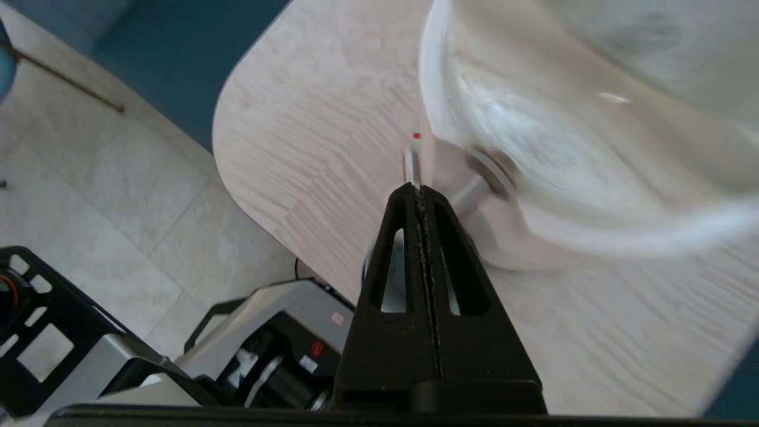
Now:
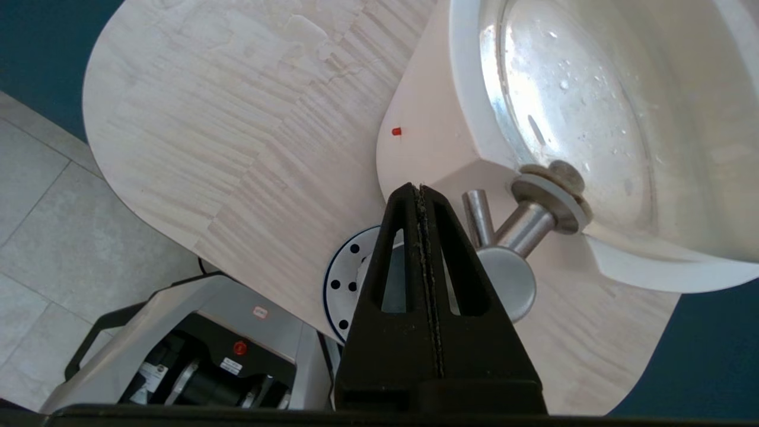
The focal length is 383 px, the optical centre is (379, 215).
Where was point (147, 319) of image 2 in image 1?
[246, 311]
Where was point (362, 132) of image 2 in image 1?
[414, 147]
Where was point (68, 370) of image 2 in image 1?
[186, 345]
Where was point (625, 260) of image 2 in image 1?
[547, 218]
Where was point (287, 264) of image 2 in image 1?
[341, 252]
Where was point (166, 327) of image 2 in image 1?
[260, 320]
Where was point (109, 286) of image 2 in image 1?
[225, 283]
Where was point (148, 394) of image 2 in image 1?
[240, 377]
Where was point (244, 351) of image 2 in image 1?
[320, 352]
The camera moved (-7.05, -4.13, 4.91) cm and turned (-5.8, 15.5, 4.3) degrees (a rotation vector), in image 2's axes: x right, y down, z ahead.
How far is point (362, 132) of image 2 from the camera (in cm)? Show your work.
Match in image 1: (414, 147)
Lens distortion: small
Without the rotation = (414, 147) rotated by (5.8, -15.5, -4.3) degrees = (302, 106)
Parallax in x = 302 - 362 = -60 px
Pixels from centre = 302 - 379 = -77 px
Depth = (focal length * move right - pixels from centre * move ahead) / parallax = (383 * (-7.05) - (-77) * 4.91) / (-60) = (-2700.15 - (-378.07)) / (-60) = -2322.08 / (-60) = 38.7 cm
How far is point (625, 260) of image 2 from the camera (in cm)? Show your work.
Match in image 1: (547, 218)
Lens distortion: small
Without the rotation = (547, 218) rotated by (5.8, -15.5, -4.3) degrees = (433, 172)
Parallax in x = 433 - 625 = -192 px
Pixels from centre = 433 - 379 = 54 px
Depth = (focal length * move right - pixels from centre * move ahead) / parallax = (383 * (-7.05) - 54 * 4.91) / (-192) = (-2700.15 - 265.14) / (-192) = -2965.29 / (-192) = 15.4 cm
